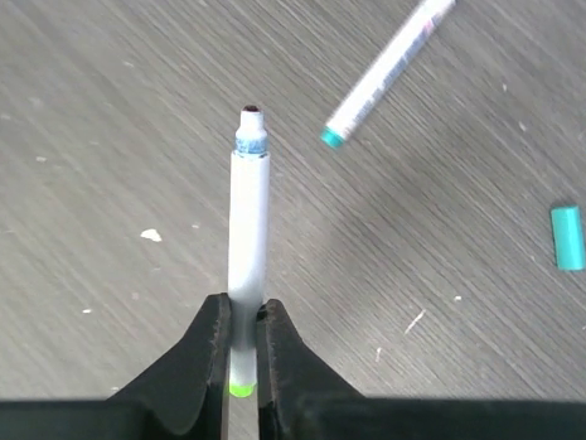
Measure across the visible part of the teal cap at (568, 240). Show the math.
Physical size: about 3.2 cm
Endpoints: (565, 205), (572, 270)
Size in pixels = sqrt((572 - 565)^2 + (270 - 205)^2) = 65 px
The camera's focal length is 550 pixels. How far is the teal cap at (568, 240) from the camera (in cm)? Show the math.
Depth = focal length * physical size / size in pixels = 550 * 3.2 / 65 = 27.1 cm
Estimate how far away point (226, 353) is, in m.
0.101
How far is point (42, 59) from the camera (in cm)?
31.9
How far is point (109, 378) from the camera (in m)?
0.330
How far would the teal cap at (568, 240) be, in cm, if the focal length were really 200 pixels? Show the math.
Depth = focal length * physical size / size in pixels = 200 * 3.2 / 65 = 9.8 cm
